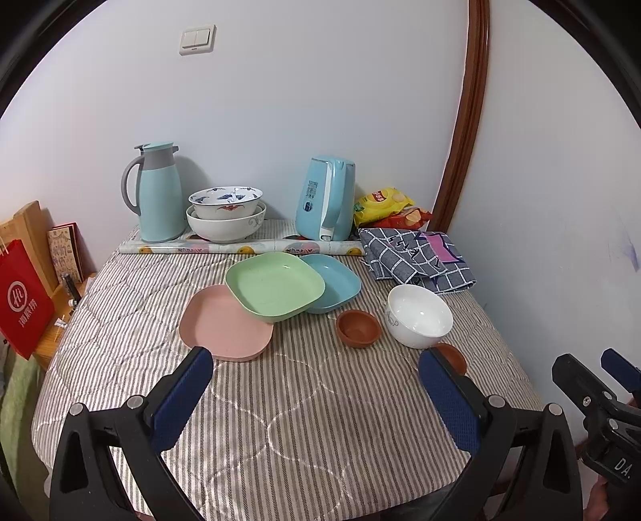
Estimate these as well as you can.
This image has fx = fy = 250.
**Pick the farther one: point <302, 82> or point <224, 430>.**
Point <302, 82>

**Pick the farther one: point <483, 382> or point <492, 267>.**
Point <492, 267>

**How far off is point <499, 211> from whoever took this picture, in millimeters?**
Roughly 538mm

